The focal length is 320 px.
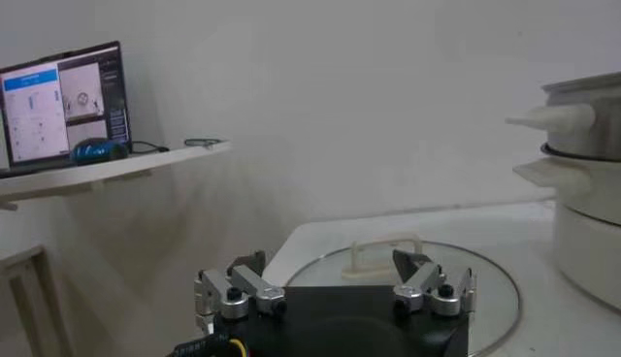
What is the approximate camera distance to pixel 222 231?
2.650 feet

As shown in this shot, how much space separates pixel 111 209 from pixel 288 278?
2.174 ft

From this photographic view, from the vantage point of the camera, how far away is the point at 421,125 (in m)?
0.653

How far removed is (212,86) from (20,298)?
0.856 metres

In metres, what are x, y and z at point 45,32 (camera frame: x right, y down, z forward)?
(-0.689, -0.382, 0.811)

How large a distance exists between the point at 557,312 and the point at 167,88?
2.711 ft

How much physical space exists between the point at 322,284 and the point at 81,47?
0.845m

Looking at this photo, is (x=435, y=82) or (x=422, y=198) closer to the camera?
(x=435, y=82)

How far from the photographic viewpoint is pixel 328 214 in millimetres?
735

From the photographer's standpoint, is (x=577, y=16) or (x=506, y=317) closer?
(x=506, y=317)

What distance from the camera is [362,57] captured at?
652mm

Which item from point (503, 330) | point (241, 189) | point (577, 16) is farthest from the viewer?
point (241, 189)

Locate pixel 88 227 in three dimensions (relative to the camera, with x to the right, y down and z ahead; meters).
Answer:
(-0.645, 0.132, 0.906)

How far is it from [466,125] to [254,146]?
457 millimetres

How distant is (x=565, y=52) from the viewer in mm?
572

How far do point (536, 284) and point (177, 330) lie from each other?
35.32 inches

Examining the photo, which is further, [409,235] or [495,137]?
[495,137]

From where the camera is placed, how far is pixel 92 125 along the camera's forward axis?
0.717 metres

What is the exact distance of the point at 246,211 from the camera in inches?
30.74

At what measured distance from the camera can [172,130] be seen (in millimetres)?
784

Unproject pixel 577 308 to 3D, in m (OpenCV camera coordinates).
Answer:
(0.260, 0.125, 0.311)

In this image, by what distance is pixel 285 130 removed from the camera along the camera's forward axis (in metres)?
0.719

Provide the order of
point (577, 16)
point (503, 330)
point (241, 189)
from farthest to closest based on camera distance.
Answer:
point (241, 189), point (577, 16), point (503, 330)
